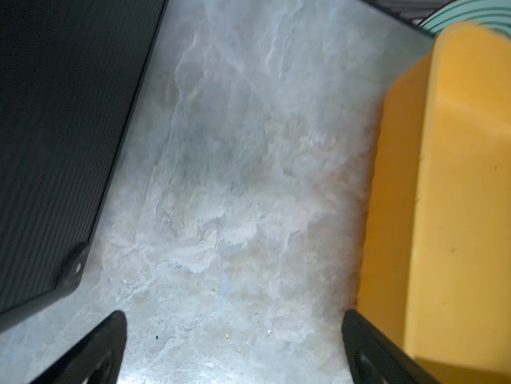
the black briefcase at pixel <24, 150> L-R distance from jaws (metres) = left by 0.09
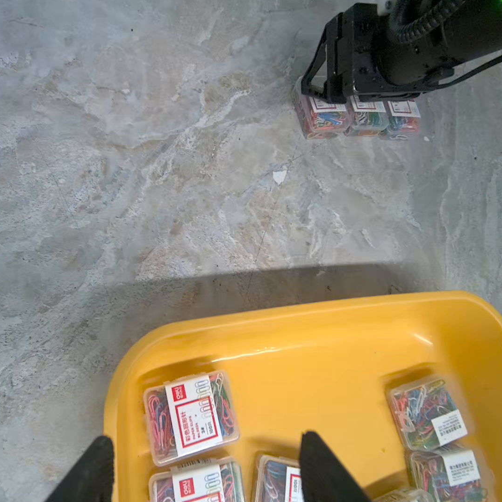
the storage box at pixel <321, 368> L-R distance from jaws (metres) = right by 0.11
